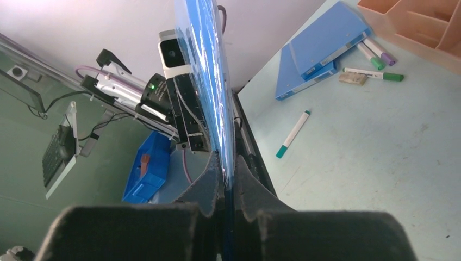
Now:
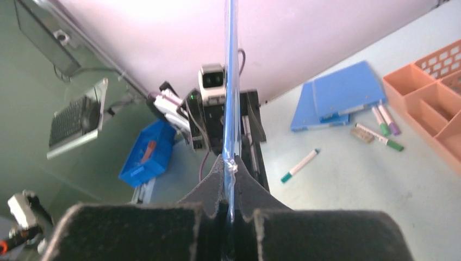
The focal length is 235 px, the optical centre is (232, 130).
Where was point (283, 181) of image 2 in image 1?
[279, 156]
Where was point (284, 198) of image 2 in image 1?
[283, 174]
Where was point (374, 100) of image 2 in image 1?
[357, 34]
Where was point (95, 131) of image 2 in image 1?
[74, 157]
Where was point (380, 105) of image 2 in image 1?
[366, 39]
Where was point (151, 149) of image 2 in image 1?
[146, 163]
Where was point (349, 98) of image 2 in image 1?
[329, 43]
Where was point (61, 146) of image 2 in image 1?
[53, 183]
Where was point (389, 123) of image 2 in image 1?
[380, 55]
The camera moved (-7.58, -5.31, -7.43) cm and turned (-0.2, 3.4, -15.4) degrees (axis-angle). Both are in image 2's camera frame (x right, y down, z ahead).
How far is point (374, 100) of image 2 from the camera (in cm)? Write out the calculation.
In image 1: (357, 34)
Lens distortion: small
Without the rotation = (357, 34) rotated by (0.2, -3.4, 15.4) degrees = (360, 70)
Parallax in y = 70 - 100 = -30 px
Pixels from centre = 70 - 130 = -60 px
Depth = (focal length × move down - pixels from centre × move ahead) / parallax = (235 × (-5.31) - (-60) × (-7.43)) / (-30) = (-1247.85 - 445.8) / (-30) = -1693.65 / (-30) = 56.5 cm
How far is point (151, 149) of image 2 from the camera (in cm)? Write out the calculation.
In image 1: (146, 163)
Lens distortion: small
Without the rotation = (146, 163) rotated by (0.2, -3.4, 15.4) degrees = (124, 136)
Parallax in x = 124 - 151 = -27 px
Pixels from centre = 124 - 232 = -108 px
Depth = (focal length × move right - pixels from centre × move ahead) / parallax = (235 × (-7.58) - (-108) × (-7.43)) / (-27) = (-1781.3 - 802.44) / (-27) = -2583.74 / (-27) = 95.7 cm
